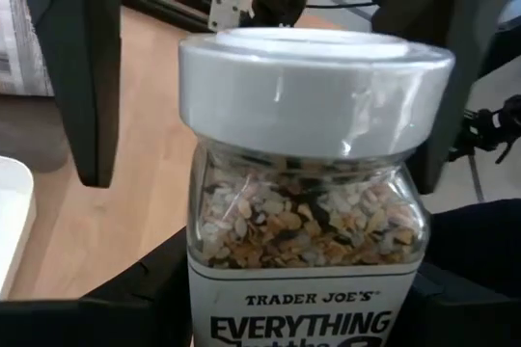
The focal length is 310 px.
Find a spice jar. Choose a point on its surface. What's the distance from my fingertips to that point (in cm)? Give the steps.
Where the fingertips would meet: at (264, 231), depth ≈ 11.0 cm
Spice jar: at (311, 101), depth ≈ 4.5 cm
Ahead = object depth - fingertip depth = 4.5 - 11.0 = -6.5 cm
Right of the fingertips ≈ 0.1 cm
Down from the fingertips ≈ -3.0 cm
Straight-line distance = sqrt(ahead^2 + right^2 + down^2) = sqrt((-6.5)^2 + 0.1^2 + (-3.0)^2) = 7.2 cm
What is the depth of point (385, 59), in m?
0.046
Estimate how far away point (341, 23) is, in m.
0.673
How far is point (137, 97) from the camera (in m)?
0.430
